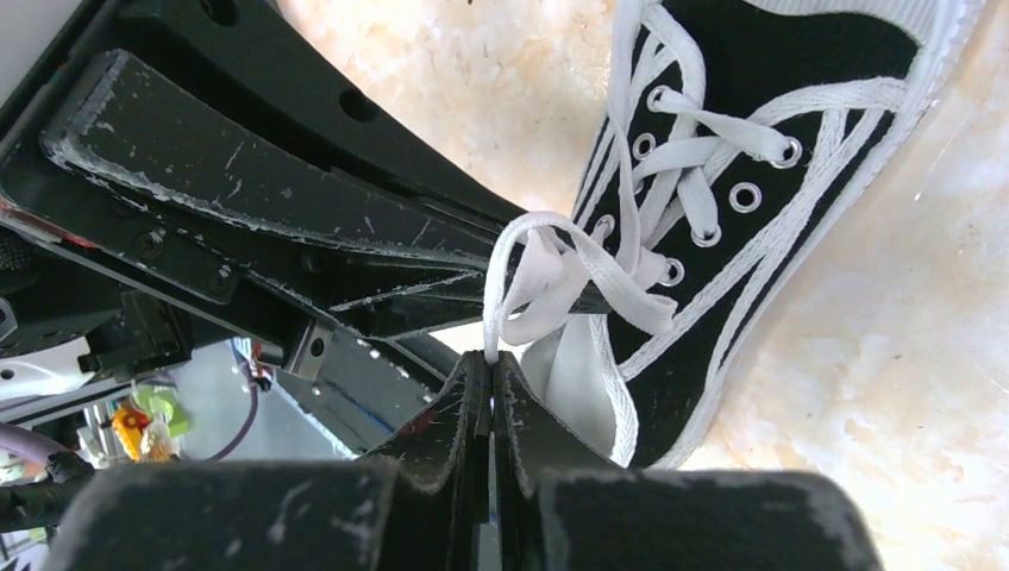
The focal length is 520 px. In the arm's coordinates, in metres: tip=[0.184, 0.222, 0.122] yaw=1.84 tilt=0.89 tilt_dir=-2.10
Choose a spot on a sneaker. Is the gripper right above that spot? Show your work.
Sneaker: at (772, 92)
Spot straight below the gripper: (655, 283)
Offset right in the picture ≈ 0.051 m
Offset up in the picture ≈ 0.075 m
Picture right, in the arm's axes = (cos(yaw), sin(yaw)) = (cos(1.84), sin(1.84)) = (-0.266, 0.964)
Picture up, in the arm's axes = (-sin(yaw), cos(yaw)) = (-0.964, -0.266)
Move = offset right × picture right + offset up × picture up = 0.051 × (-0.266, 0.964) + 0.075 × (-0.964, -0.266) = (-0.086, 0.029) m
Goal = tip + move = (0.184, 0.222) + (-0.086, 0.029) = (0.098, 0.251) m
Distance to move = √((-0.086)² + 0.029²) = 0.091 m
Lined up (within 0.02 m)? 0.091 ≥ 0.02, so no
